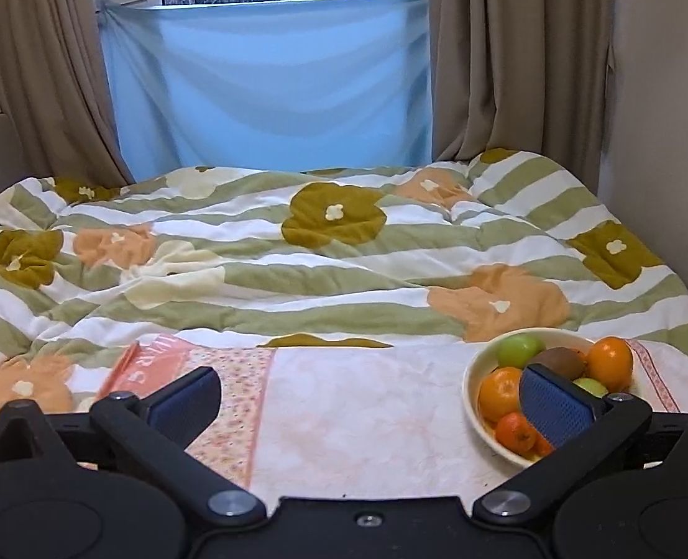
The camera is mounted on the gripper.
Assess if the spot at (363, 296) is at a larger distance from the camera than the spot at (2, 419).
[A] No
[B] Yes
Answer:
[B] Yes
What depth would a depth sensor at the camera report for the spot at (271, 409)?
[A] 22.3 centimeters
[B] 47.7 centimeters
Answer:
[B] 47.7 centimeters
From the camera, how far is the spot at (477, 78)?
[A] 57.0 centimeters
[B] 122.0 centimeters
[C] 560.3 centimeters
[D] 261.5 centimeters
Answer:
[B] 122.0 centimeters
For this image, determine the depth of the spot at (207, 28).
[A] 209.9 centimeters
[B] 138.0 centimeters
Answer:
[B] 138.0 centimeters
Tell me the distance from the viewpoint to the spot at (20, 81).
[A] 201.3 centimeters
[B] 124.3 centimeters
Answer:
[B] 124.3 centimeters
